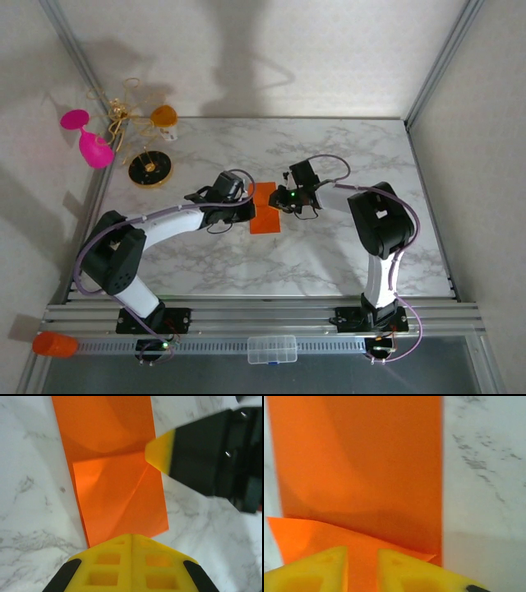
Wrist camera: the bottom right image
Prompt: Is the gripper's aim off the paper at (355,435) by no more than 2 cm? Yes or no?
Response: no

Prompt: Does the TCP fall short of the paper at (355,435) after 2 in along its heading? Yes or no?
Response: no

